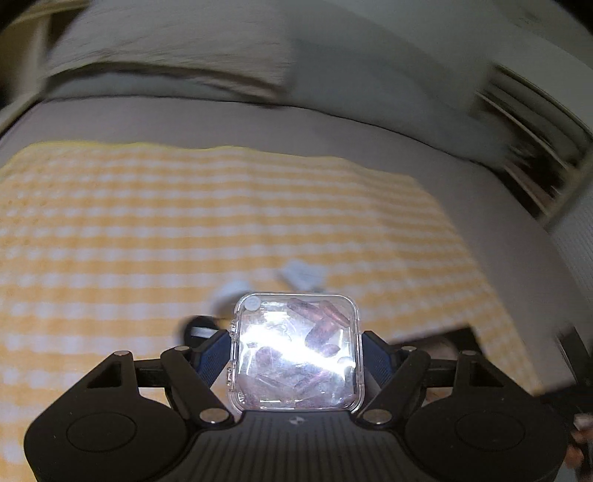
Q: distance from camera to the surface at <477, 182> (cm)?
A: 93.4 centimeters
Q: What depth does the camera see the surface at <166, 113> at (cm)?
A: 52.7 centimeters
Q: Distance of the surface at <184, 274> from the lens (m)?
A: 0.312 meters
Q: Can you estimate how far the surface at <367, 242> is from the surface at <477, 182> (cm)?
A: 86.1 centimeters
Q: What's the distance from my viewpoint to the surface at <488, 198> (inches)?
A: 34.1 inches
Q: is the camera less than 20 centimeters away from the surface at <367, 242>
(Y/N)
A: N
